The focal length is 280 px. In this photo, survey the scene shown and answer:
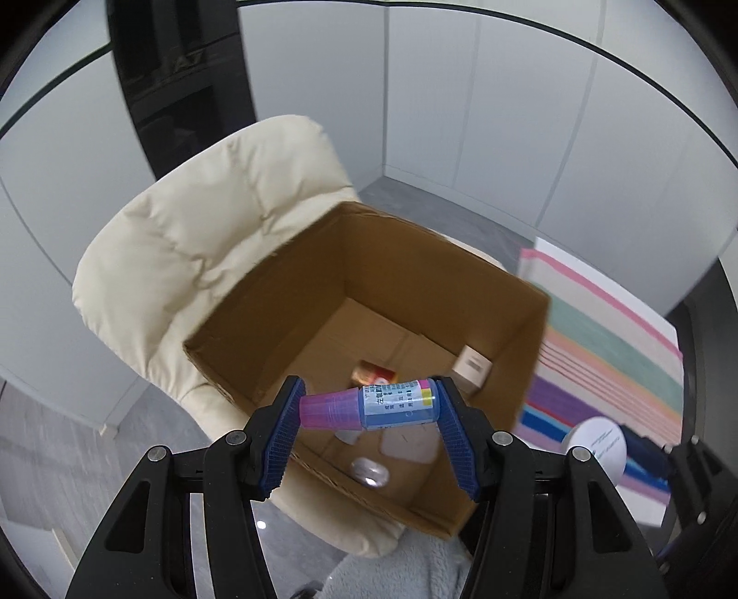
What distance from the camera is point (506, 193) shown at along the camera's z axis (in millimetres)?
1146

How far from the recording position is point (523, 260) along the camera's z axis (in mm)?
562

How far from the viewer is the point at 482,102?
882mm

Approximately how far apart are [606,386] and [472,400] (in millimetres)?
286

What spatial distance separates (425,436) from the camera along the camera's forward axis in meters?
0.37

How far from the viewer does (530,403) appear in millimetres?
376

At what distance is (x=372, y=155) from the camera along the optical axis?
133.4 centimetres

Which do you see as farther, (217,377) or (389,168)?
(389,168)

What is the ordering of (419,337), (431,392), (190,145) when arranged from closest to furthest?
(431,392), (419,337), (190,145)

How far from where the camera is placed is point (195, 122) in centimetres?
55.8

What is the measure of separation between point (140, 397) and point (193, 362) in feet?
3.20

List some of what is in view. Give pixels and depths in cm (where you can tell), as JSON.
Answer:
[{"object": "cream padded chair", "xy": [194, 240], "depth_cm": 35.6}, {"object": "striped cloth", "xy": [614, 350]}, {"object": "open cardboard box", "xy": [258, 318], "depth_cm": 34.2}, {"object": "small beige carton", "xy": [472, 367], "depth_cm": 40.9}, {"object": "small bottle", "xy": [397, 403], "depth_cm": 10.3}]

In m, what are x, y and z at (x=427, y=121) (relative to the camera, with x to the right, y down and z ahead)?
(0.287, -0.909, 1.111)

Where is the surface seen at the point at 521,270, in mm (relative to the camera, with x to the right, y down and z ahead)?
(337, -91, 551)

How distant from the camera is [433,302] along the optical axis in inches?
15.94

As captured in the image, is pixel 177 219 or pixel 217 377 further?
pixel 177 219

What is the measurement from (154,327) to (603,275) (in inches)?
35.99

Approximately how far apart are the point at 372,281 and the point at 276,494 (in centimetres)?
33.8
